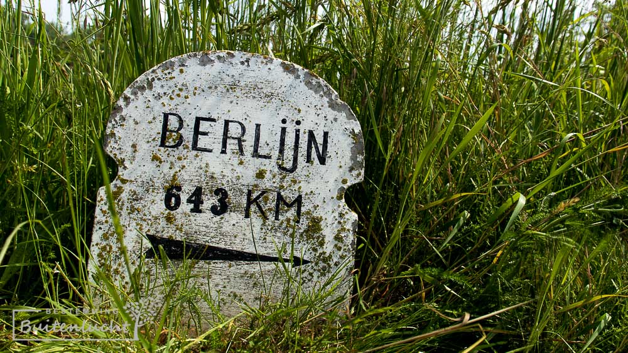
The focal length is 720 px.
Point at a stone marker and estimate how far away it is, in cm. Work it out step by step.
Pixel: (230, 181)
Edge pixels: (100, 189), (358, 181)
Size in the image = √((358 - 100)² + (189 - 181)²) = 258 px
Real size ≈ 46.0 cm
Distance from the camera = focal length × real size / size in the image = 720 × 46.0 / 258 = 128.4 cm
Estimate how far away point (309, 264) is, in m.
1.280
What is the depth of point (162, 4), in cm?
140.0
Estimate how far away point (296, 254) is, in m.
1.279
